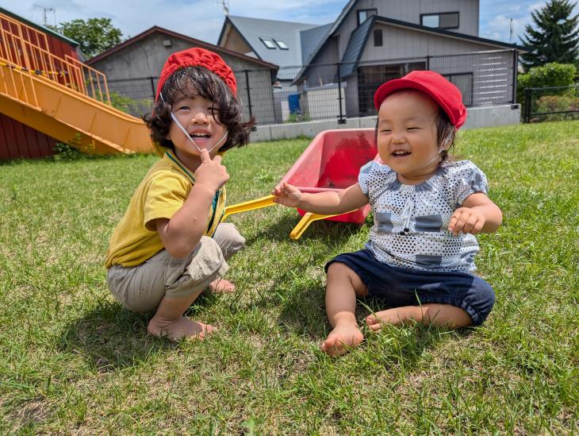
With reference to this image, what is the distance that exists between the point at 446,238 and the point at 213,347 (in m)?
1.01

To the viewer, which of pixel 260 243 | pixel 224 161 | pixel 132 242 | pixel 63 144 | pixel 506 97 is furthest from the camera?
pixel 506 97

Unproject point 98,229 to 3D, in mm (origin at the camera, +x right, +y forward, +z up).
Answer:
(-1505, 3289, -88)

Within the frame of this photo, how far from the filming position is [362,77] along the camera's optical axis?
56.7ft

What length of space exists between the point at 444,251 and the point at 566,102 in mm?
14462

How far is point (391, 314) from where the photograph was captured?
1.61m

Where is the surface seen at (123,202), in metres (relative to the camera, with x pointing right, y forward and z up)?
(-1.65, 4.13, 0.16)

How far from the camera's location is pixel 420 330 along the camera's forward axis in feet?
5.14

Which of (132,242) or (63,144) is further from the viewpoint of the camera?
(63,144)

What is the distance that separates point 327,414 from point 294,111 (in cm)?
1598

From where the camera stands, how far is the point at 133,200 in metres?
1.73

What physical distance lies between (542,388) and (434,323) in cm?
42

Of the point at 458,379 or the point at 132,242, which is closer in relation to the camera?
the point at 458,379

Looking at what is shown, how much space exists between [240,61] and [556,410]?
53.6 ft

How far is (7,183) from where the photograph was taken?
18.5ft

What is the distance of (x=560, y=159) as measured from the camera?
14.8 feet

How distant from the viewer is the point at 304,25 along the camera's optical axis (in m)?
30.0

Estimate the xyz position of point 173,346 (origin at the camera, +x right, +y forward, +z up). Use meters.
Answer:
(-0.45, 1.62, -0.50)

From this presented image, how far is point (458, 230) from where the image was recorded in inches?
54.2

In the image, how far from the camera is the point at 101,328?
1.80m

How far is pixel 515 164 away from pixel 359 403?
4.03m

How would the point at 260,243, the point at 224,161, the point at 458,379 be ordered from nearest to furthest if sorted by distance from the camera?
the point at 458,379 → the point at 260,243 → the point at 224,161

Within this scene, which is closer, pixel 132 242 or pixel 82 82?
pixel 132 242
